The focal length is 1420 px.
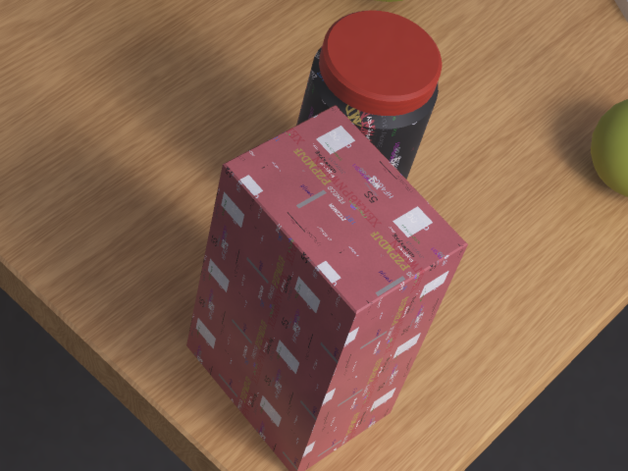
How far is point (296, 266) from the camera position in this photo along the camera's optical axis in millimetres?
621

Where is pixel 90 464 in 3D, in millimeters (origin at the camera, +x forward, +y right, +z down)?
(1416, -223, 229)

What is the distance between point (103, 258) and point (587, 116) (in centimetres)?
33.0

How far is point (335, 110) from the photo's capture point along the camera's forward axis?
661 millimetres

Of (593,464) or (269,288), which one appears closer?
(269,288)

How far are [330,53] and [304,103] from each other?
4.2 centimetres

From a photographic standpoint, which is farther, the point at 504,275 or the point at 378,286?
the point at 504,275

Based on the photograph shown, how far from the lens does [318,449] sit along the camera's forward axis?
2.354 feet

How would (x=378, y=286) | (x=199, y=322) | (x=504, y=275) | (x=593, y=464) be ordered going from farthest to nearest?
(x=593, y=464), (x=504, y=275), (x=199, y=322), (x=378, y=286)

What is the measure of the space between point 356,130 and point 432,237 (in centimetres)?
6.6

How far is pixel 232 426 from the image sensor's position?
73.8 centimetres

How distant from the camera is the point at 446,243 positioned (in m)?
0.628

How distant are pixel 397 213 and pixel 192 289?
0.187 m

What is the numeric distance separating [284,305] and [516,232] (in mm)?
241

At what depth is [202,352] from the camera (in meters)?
0.747

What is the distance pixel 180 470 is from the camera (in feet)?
4.690

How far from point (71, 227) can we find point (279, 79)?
17.2 cm

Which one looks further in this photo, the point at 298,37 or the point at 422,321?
the point at 298,37

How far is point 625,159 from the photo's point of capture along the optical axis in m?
0.838

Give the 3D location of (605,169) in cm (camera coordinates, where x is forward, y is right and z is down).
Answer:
(85.1, 17.5, -4.0)

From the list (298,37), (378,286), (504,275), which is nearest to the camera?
(378,286)

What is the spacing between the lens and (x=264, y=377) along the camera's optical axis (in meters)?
0.700

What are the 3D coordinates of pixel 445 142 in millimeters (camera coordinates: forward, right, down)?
(877, 82, -57)
